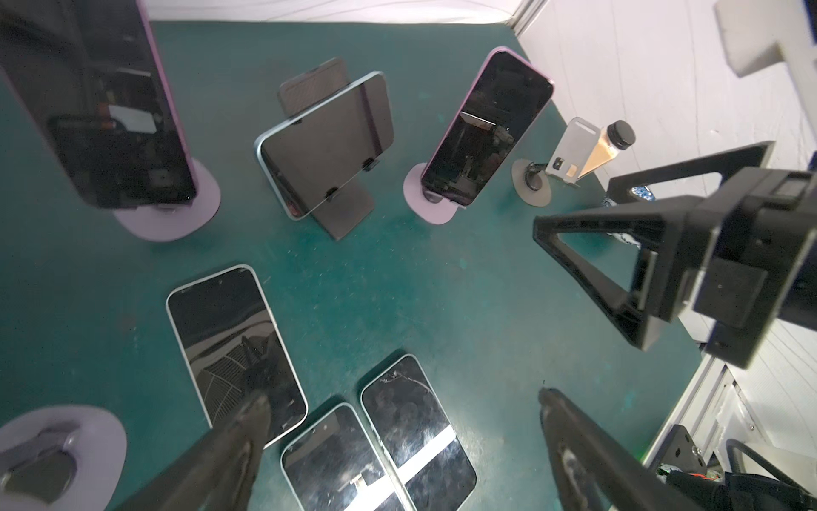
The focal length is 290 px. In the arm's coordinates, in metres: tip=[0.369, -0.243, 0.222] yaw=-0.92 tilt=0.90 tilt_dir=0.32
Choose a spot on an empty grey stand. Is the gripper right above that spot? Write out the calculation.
Empty grey stand: pixel (570, 150)
Going straight down, the gripper lands at: (318, 380)
Gap right in the image: about 0.315 m
Gap up in the image: about 0.279 m
Image right, in the arm's axes = (cos(yaw), sin(yaw)) = (cos(-0.92), sin(-0.92)) = (0.606, -0.796)
Image up, in the arm's axes = (-sin(yaw), cos(yaw)) = (0.796, 0.606)
Move = gap right * image right + gap up * image up = 0.315 * (0.606, -0.796) + 0.279 * (0.796, 0.606) = (0.413, -0.082) m
New position = tip + move = (0.369, -0.243) + (0.413, -0.082) = (0.782, -0.325) m
Distance to move = sqrt(0.413^2 + (-0.082)^2) = 0.421 m
Lined up (within 0.02 m)? 0.421 >= 0.02, so no
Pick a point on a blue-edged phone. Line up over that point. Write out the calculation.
Blue-edged phone: pixel (324, 146)
Going straight down, the gripper lands at: (318, 380)
Gap right in the image: about -0.024 m, after correcting for the viewing angle (in raw pixels, the point is right of the landing spot)
Gap up in the image: about 0.179 m
Image right, in the arm's axes = (cos(yaw), sin(yaw)) = (cos(-0.92), sin(-0.92)) = (0.606, -0.796)
Image up, in the arm's axes = (-sin(yaw), cos(yaw)) = (0.796, 0.606)
Move = gap right * image right + gap up * image up = -0.024 * (0.606, -0.796) + 0.179 * (0.796, 0.606) = (0.128, 0.128) m
New position = tip + move = (0.369, -0.243) + (0.128, 0.128) = (0.497, -0.115) m
Distance to move = sqrt(0.128^2 + 0.128^2) = 0.181 m
Lined up to begin with (within 0.02 m)? 0.181 >= 0.02, so no
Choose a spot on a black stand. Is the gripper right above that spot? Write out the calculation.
Black stand: pixel (349, 214)
Going straight down, the gripper lands at: (318, 380)
Gap right in the image: about 0.018 m
Gap up in the image: about 0.167 m
Image right, in the arm's axes = (cos(yaw), sin(yaw)) = (cos(-0.92), sin(-0.92)) = (0.606, -0.796)
Image up, in the arm's axes = (-sin(yaw), cos(yaw)) = (0.796, 0.606)
Move = gap right * image right + gap up * image up = 0.018 * (0.606, -0.796) + 0.167 * (0.796, 0.606) = (0.144, 0.087) m
New position = tip + move = (0.369, -0.243) + (0.144, 0.087) = (0.513, -0.156) m
Distance to move = sqrt(0.144^2 + 0.087^2) = 0.168 m
Lined up (within 0.02 m)? 0.168 >= 0.02, so no
